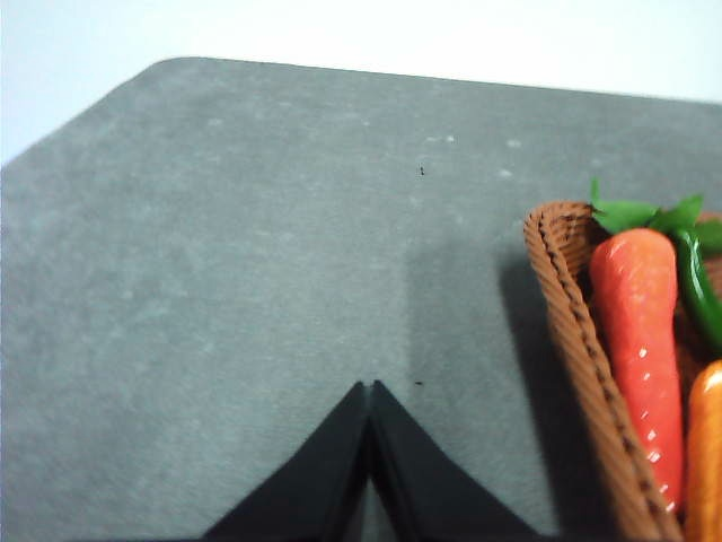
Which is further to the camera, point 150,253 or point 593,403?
point 150,253

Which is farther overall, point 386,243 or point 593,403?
point 386,243

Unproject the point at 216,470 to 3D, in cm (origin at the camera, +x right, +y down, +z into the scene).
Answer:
(-7.0, 8.8, 22.6)

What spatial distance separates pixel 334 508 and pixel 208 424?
0.622 feet

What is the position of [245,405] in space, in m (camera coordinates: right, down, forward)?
(-0.064, 0.067, 0.254)

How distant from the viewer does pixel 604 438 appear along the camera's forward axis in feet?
0.59

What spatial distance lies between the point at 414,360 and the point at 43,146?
395 mm

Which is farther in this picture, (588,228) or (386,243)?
(386,243)

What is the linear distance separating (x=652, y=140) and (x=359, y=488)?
23.76 inches

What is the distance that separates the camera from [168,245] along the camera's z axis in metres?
0.35

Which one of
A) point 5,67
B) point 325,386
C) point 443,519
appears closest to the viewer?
point 443,519

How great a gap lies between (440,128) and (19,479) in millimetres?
482

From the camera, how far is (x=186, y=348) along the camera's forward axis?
0.922 ft

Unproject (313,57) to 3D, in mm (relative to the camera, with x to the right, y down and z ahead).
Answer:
(-85, -290, 700)

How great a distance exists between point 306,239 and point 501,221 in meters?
0.16

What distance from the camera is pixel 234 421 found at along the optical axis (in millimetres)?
247

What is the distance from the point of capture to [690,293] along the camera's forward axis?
0.942 feet

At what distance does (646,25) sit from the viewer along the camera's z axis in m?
0.65

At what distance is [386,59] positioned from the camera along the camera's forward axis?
2.288 ft

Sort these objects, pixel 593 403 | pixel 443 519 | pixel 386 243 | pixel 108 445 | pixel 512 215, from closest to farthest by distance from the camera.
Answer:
pixel 443 519
pixel 593 403
pixel 108 445
pixel 386 243
pixel 512 215

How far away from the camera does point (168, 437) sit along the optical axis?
0.24 m

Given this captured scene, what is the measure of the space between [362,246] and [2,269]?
229 millimetres

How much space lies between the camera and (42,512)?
205 millimetres
